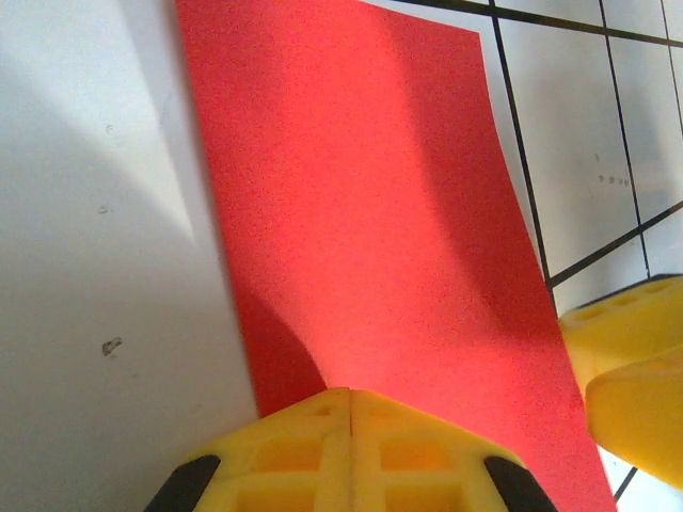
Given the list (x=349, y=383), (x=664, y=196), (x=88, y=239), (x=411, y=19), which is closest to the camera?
(x=88, y=239)

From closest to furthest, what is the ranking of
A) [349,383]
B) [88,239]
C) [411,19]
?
[88,239] < [349,383] < [411,19]

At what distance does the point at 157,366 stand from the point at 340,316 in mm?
41

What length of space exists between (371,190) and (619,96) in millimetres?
180

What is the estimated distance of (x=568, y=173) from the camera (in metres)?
0.172

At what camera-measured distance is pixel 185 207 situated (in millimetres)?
79

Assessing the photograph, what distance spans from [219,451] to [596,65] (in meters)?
0.225

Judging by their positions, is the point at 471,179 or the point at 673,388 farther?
the point at 471,179

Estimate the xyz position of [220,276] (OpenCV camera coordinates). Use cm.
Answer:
(-2.3, 0.4, 8.2)

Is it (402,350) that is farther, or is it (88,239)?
(402,350)

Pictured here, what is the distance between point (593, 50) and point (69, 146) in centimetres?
22.1

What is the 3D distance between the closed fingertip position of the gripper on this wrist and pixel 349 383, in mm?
7

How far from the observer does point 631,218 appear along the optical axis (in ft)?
0.683

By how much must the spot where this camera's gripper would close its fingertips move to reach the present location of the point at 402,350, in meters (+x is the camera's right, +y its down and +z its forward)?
(0.015, -0.010, 0.016)

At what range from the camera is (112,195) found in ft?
0.237

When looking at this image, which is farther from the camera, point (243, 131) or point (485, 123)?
point (485, 123)

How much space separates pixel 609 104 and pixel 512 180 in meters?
0.102

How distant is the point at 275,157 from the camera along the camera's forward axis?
3.60 inches

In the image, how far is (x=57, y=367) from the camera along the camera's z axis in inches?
2.59

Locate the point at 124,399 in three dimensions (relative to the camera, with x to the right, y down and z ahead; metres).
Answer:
(-0.037, 0.024, 0.071)

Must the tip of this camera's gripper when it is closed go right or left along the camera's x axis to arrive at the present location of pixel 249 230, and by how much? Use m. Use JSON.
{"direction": "left", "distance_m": 0.020}

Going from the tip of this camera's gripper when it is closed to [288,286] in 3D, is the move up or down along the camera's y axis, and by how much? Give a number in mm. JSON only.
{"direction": "up", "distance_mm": 28}

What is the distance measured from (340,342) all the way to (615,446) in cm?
6.5

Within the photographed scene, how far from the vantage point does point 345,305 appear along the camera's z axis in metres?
0.100

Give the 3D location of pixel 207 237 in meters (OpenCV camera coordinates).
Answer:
(-0.026, -0.004, 0.082)

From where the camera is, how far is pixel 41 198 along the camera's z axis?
0.066 meters

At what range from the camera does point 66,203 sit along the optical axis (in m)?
0.068
